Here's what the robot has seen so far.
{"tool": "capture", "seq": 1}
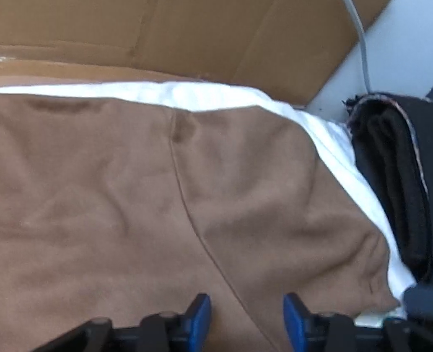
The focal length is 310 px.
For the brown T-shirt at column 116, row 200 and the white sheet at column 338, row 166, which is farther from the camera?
The white sheet.
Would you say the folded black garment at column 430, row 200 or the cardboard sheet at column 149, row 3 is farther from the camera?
The cardboard sheet.
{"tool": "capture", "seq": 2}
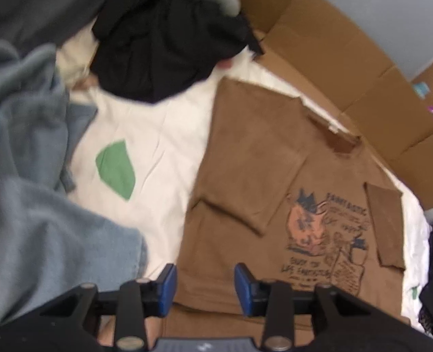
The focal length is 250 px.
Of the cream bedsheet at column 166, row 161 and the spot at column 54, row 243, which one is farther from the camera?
The cream bedsheet at column 166, row 161.
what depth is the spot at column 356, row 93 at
Around 58.0 centimetres.
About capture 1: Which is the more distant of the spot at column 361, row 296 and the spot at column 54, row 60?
The spot at column 54, row 60.
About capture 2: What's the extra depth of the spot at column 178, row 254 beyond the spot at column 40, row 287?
Around 11.3 centimetres.
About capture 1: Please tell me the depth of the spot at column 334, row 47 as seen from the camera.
Around 34.6 centimetres.
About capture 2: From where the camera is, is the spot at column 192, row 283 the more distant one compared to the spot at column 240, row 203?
No.
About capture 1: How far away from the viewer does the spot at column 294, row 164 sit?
Around 28.4 centimetres.
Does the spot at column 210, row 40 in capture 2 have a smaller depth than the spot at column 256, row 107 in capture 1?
No.
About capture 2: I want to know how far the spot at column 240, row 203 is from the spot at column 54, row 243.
Around 23.9 centimetres.
